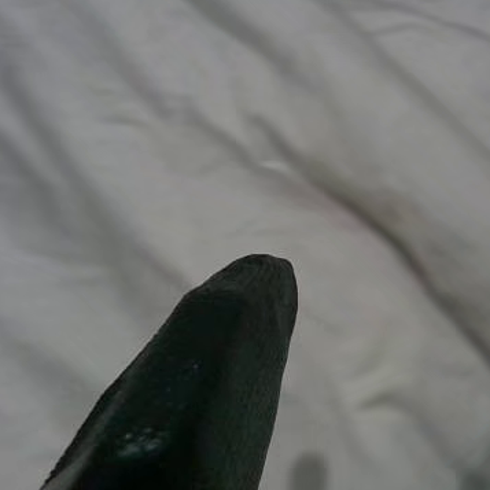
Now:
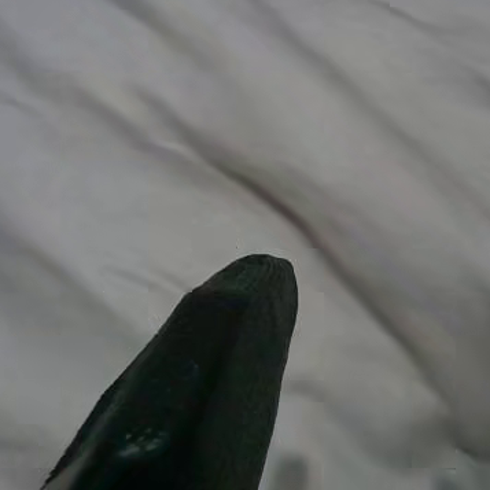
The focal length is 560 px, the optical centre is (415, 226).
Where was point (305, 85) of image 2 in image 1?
[401, 110]
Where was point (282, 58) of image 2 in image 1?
[379, 83]
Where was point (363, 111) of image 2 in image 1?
[455, 135]
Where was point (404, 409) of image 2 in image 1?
[488, 427]
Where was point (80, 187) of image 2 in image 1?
[195, 203]
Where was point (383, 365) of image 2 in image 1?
[470, 383]
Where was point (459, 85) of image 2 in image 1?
out of view
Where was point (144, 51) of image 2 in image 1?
[253, 77]
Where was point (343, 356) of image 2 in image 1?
[433, 372]
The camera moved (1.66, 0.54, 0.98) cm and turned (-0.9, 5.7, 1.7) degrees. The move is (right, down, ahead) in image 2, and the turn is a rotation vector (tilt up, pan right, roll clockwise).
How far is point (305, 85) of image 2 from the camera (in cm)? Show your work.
In image 1: (401, 110)
Lens distortion: small
Corrected for the turn = (401, 110) rotated by (0.9, -5.7, -1.7) degrees = (341, 101)
Shift in x = 341 - 305 = 36 px
Pixels from centre = 341 - 415 = -74 px
Depth = (focal length * move right - pixels from centre * move ahead) / shift = (560 * 1.66 - (-74) * 0.98) / 36 = (929.6 - (-72.52)) / 36 = 1002.12 / 36 = 27.8 cm
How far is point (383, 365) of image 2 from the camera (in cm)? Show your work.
In image 1: (470, 383)
Lens distortion: small
Corrected for the turn = (470, 383) rotated by (0.9, -5.7, -1.7) degrees = (418, 372)
Shift in x = 418 - 383 = 35 px
Pixels from centre = 418 - 415 = 3 px
Depth = (focal length * move right - pixels from centre * move ahead) / shift = (560 * 1.66 - 3 * 0.98) / 35 = (929.6 - 2.94) / 35 = 926.66 / 35 = 26.5 cm
